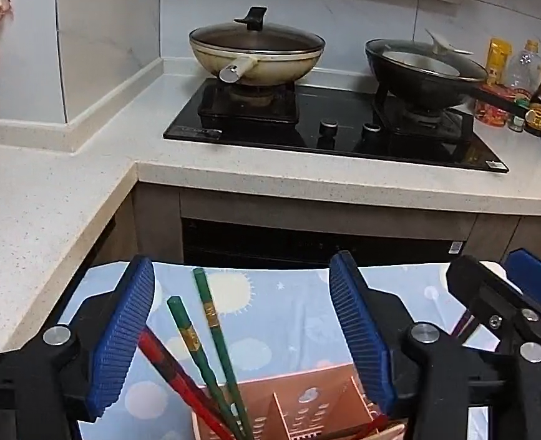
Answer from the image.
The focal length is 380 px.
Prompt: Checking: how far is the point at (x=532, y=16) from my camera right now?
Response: 942 mm

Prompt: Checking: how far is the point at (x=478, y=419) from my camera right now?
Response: 365 mm

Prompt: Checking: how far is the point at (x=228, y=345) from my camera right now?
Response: 439 mm

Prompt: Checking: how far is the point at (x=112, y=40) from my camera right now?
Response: 753 mm

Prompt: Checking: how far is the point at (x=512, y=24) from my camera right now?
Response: 969 mm

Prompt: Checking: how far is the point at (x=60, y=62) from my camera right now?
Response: 565 mm

